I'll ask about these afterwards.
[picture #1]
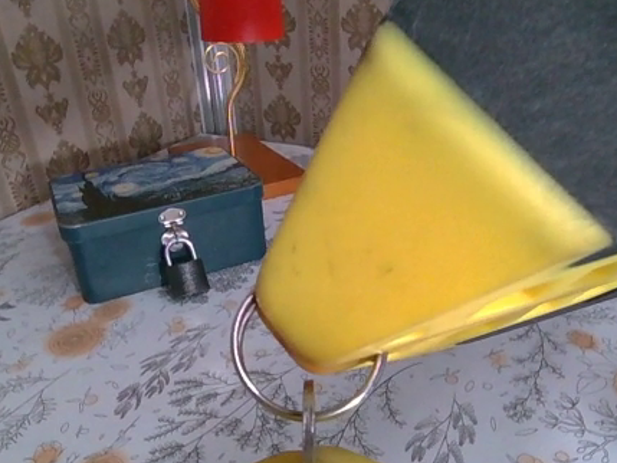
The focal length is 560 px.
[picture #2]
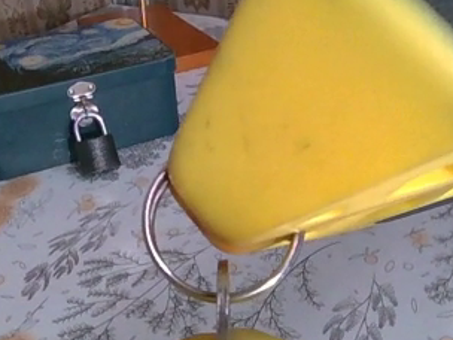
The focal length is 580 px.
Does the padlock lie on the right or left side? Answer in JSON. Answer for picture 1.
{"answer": "left"}
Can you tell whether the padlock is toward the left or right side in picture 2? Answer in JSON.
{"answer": "left"}
